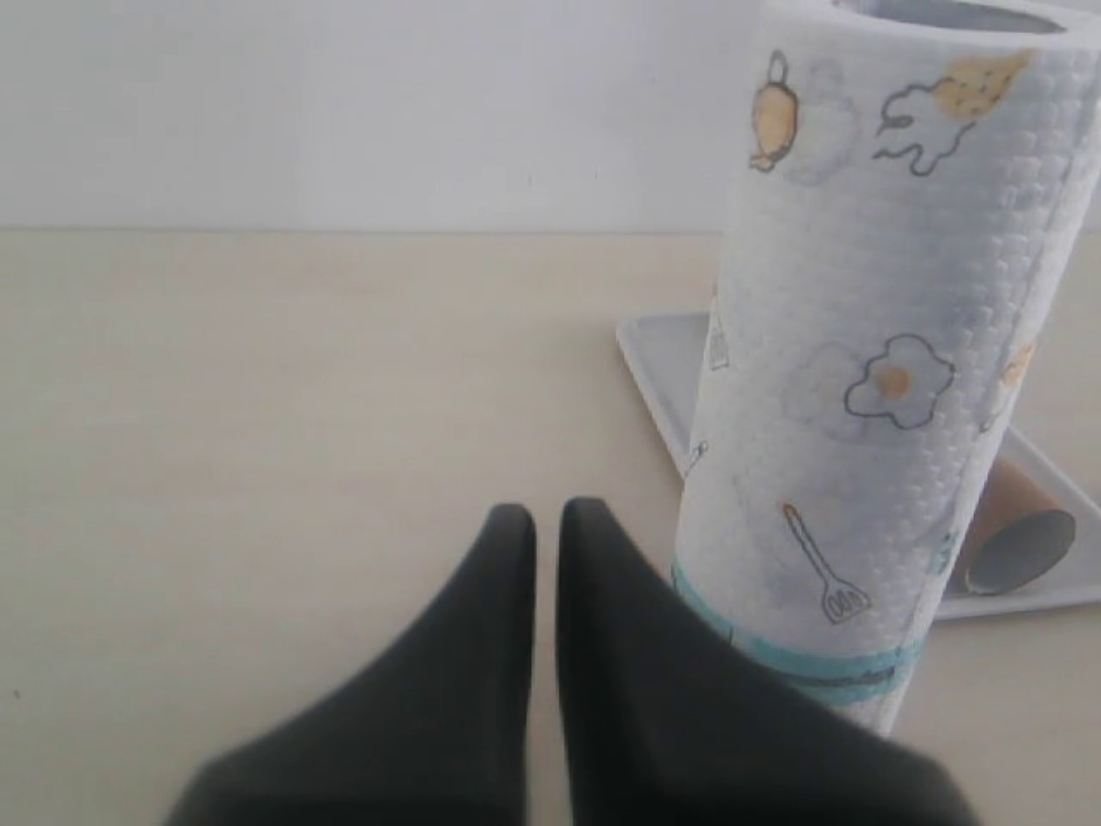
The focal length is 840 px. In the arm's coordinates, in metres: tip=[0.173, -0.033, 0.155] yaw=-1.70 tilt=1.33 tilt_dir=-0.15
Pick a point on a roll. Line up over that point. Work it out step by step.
Roll: pixel (878, 362)
Spot straight below the gripper: below the image
Offset right in the image ≈ 0.073 m
Offset up in the image ≈ 0.079 m
Image right, in the arm's axes = (cos(yaw), sin(yaw)) = (cos(-1.70), sin(-1.70)) = (-0.129, -0.992)
Image up, in the arm's axes = (-sin(yaw), cos(yaw)) = (0.992, -0.129)
Move = offset right × image right + offset up × image up = 0.073 × (-0.129, -0.992) + 0.079 × (0.992, -0.129) = (0.069, -0.083) m
Goal = tip + move = (0.173, -0.033) + (0.069, -0.083) = (0.242, -0.116) m
Distance to move = √(0.069² + (-0.083)²) = 0.108 m
Lined up before moving (within 0.02 m)? 0.108 ≥ 0.02, so no
